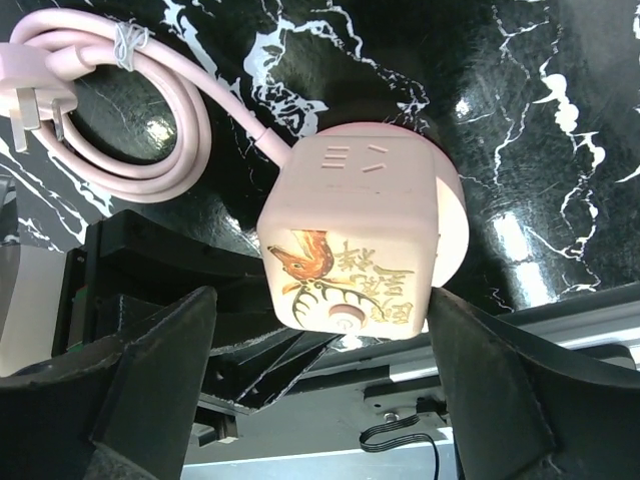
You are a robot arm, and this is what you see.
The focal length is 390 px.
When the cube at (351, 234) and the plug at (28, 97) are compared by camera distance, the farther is the plug.
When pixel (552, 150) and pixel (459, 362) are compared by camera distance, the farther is pixel (552, 150).
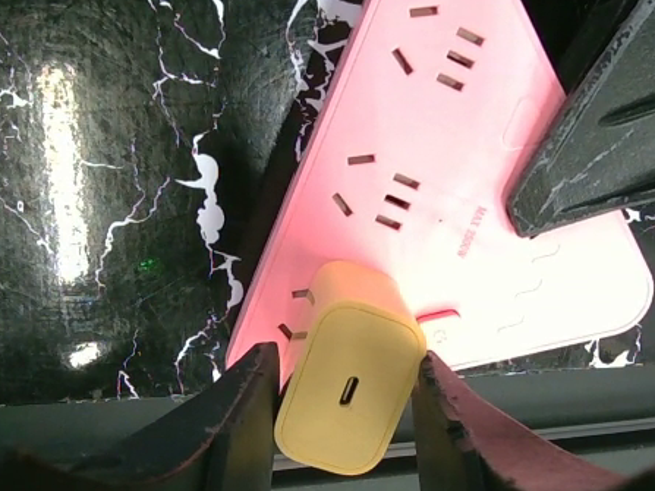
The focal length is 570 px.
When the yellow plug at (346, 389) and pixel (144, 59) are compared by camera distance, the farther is pixel (144, 59).
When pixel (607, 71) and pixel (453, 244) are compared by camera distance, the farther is pixel (453, 244).
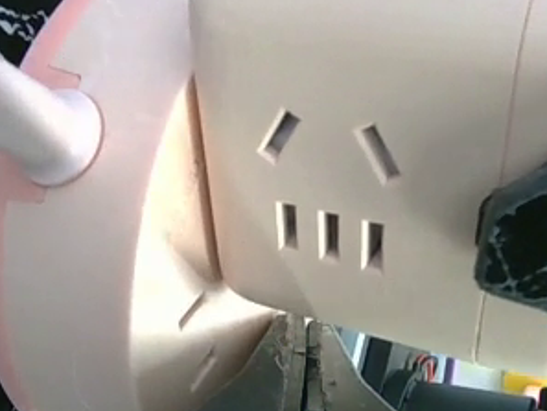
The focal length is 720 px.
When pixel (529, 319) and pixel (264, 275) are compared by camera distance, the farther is pixel (264, 275).
